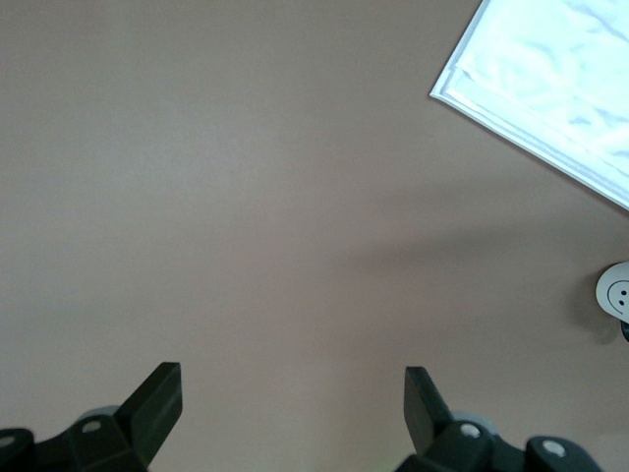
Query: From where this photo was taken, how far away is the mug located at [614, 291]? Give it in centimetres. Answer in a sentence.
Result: In camera coordinates, the mug located at [614, 291] has a depth of 59.1 cm.
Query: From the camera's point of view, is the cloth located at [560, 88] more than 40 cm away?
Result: Yes.
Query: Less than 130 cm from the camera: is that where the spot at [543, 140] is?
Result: Yes.
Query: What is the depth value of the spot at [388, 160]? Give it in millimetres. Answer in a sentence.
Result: In this image, the depth of the spot at [388, 160] is roughly 588 mm.
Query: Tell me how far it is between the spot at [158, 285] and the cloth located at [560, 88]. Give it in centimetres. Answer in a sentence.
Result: The vector from the spot at [158, 285] to the cloth located at [560, 88] has a length of 69.0 cm.
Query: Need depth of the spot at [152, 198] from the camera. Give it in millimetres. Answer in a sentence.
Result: The spot at [152, 198] lies at roughly 596 mm from the camera.
